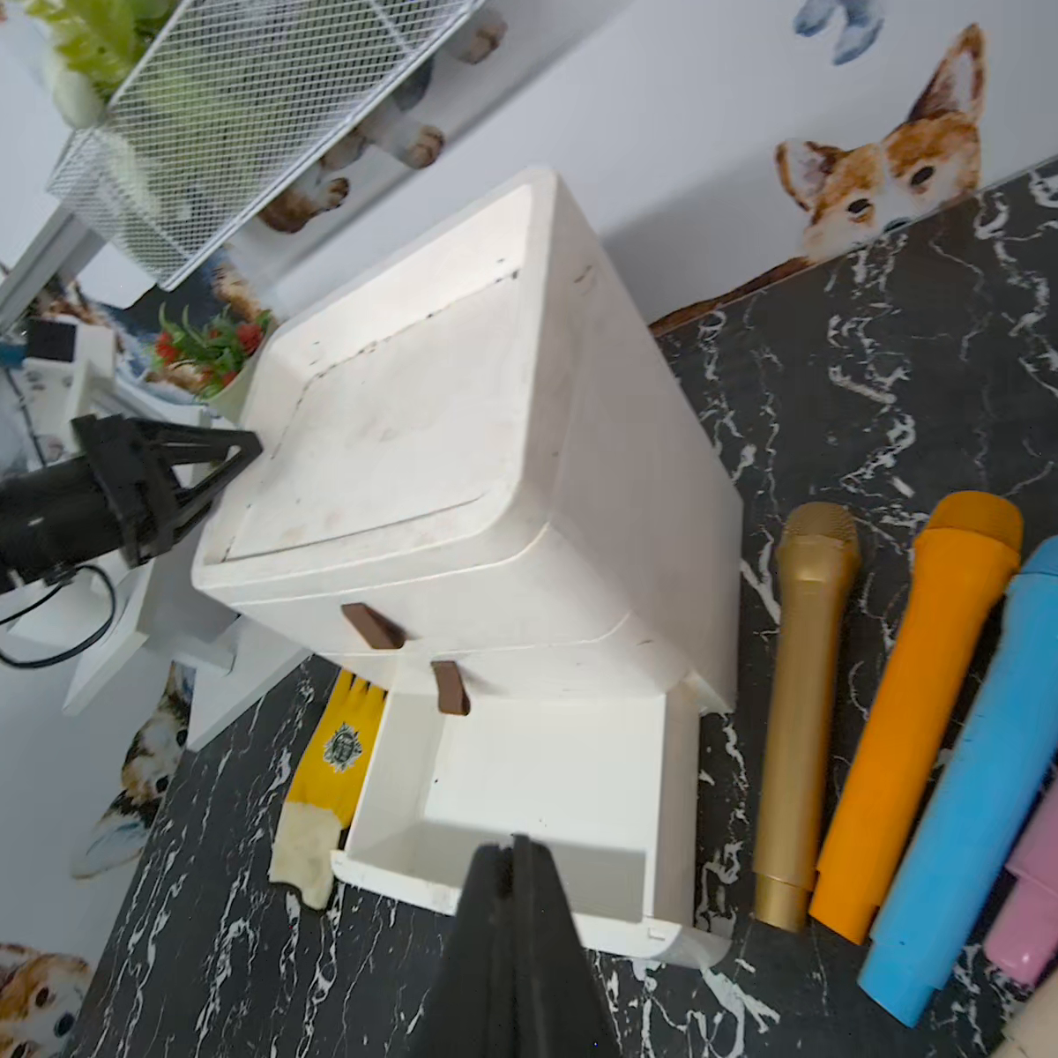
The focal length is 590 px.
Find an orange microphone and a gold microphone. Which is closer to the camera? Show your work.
Orange microphone: pixel (967, 545), depth ≈ 32.0 cm
Gold microphone: pixel (820, 541), depth ≈ 37.1 cm
Depths: 32.0 < 37.1
Answer: orange microphone
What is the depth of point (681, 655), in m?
0.337
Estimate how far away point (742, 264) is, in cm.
58.2
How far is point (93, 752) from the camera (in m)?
0.774
